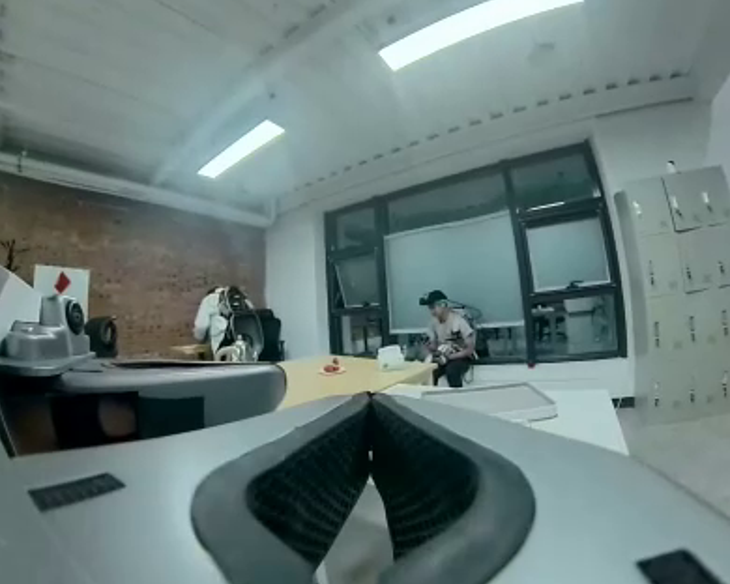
**Question:** Has the point at (x=380, y=188) got more than 700 cm of space between it and the camera?
**Answer:** No.

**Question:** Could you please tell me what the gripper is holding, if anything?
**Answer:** The gripper doesn't appear to be holding anything.

**Question:** Find the real distance, not the image one, between the person at (x=444, y=335) and the point at (x=322, y=111). In cm, please.
**Answer:** 239 cm.

**Question:** From the viewpoint of this shot, is the person at (x=444, y=335) under 200 cm away?
**Answer:** No.

**Question:** What's the distance from my viewpoint to the point at (x=472, y=219)? In cm, please.
**Answer:** 294 cm.

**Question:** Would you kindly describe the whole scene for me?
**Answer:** This is an indoor room with a brick wall on the left, a large dark-framed window at the back and metal lockers on the right. Someone in a dark cap is sitting near the window, and there are tables in the middle of the room. The gripper's two dark fingers are in the foreground.

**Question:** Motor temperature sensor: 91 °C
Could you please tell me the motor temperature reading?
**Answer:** It's 91 °C.

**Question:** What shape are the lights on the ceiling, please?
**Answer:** The ceiling lights are long and rectangular.

